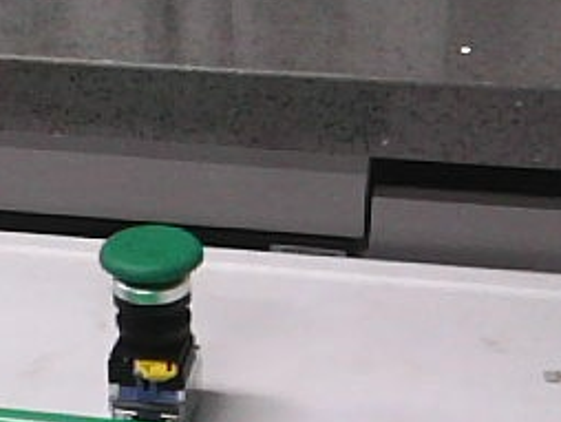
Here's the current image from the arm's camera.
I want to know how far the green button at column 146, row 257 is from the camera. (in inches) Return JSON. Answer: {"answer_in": 15.4}
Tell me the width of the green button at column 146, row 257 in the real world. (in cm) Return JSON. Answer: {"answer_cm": 3.7}
